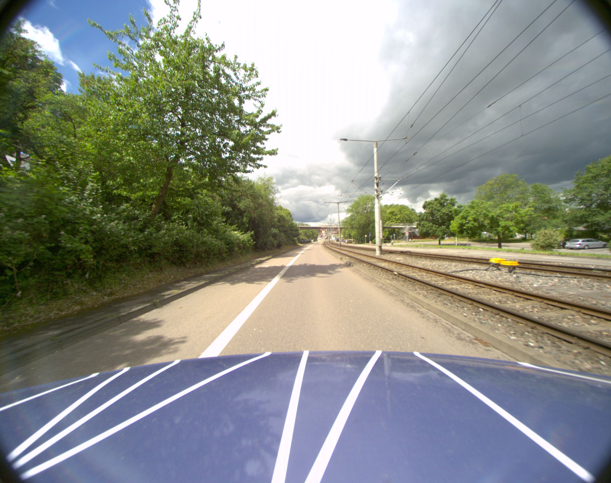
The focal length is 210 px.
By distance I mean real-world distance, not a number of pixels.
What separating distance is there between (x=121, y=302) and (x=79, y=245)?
1.80 m

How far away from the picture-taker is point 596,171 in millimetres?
31786

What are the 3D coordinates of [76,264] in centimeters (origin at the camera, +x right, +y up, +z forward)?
(-517, -45, 483)

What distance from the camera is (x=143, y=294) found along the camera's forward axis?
6.82m

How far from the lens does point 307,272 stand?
11451 millimetres

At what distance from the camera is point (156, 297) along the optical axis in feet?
21.0

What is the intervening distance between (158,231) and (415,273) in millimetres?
11653

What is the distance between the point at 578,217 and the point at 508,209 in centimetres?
1684

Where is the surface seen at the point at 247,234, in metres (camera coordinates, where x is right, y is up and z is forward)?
(-5.89, 0.97, 21.30)

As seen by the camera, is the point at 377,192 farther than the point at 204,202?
Yes

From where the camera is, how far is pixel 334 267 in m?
13.6

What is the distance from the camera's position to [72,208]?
5779 millimetres

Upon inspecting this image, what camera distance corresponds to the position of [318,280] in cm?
910

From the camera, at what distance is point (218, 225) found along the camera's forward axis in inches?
624

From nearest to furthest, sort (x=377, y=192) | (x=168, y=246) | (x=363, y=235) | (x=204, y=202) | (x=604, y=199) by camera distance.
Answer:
(x=168, y=246) → (x=204, y=202) → (x=377, y=192) → (x=604, y=199) → (x=363, y=235)

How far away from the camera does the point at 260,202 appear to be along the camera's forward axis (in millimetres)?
23982

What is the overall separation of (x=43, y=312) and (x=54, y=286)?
1.89 feet

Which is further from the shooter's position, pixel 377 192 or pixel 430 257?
pixel 377 192

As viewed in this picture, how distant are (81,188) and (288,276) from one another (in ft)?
25.0

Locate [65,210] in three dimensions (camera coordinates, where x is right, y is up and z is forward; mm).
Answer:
(-6282, 877, 5593)

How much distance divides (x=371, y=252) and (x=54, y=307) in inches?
873

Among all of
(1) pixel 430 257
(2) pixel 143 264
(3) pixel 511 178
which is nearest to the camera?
(2) pixel 143 264

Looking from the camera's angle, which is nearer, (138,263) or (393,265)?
(138,263)
